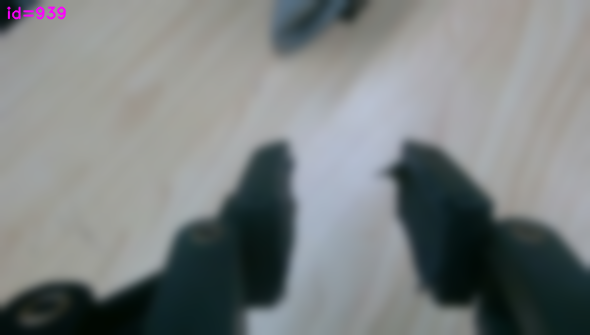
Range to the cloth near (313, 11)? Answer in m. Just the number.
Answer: 0.233
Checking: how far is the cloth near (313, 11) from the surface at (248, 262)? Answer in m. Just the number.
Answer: 0.191
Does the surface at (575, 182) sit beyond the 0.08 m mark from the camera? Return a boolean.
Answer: true
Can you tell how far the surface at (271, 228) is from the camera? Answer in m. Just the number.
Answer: 0.080
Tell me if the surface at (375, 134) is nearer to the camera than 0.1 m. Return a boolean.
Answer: false
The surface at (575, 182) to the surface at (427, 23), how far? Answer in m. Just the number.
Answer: 0.118
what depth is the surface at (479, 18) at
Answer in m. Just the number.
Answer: 0.206
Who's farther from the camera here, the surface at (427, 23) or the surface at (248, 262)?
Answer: surface at (427, 23)
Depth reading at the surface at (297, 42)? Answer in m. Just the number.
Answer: 0.234
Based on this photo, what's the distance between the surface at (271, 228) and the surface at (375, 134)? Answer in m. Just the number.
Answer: 0.123
